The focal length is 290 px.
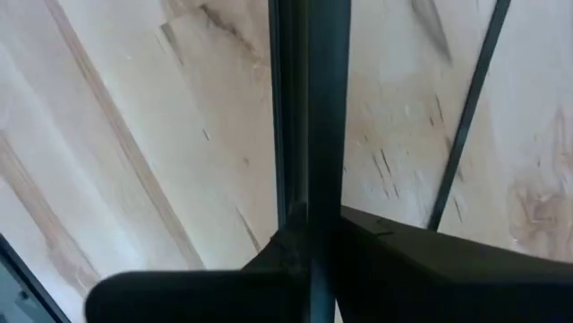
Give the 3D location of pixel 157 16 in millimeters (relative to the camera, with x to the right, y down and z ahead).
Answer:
(-63, -70, 137)

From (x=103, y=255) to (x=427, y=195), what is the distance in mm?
213

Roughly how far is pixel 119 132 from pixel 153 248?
0.08 m

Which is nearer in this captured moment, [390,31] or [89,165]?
[390,31]

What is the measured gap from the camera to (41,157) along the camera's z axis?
17.7 centimetres

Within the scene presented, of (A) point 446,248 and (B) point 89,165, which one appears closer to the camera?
(A) point 446,248

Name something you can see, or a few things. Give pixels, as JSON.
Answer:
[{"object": "black bar", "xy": [312, 135]}]

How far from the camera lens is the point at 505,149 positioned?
0.445 ft

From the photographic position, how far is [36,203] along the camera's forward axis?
191 mm

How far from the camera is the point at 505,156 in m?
0.14

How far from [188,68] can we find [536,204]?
18.6 centimetres

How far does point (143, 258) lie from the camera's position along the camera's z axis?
0.20m

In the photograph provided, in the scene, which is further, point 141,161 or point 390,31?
point 141,161

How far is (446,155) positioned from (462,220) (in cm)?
3.8

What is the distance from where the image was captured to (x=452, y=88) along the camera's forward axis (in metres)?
0.13

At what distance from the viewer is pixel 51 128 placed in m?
0.17

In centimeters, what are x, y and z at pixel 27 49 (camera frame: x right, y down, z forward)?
(-13.9, -6.0, 15.3)

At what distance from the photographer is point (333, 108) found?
0.06 meters
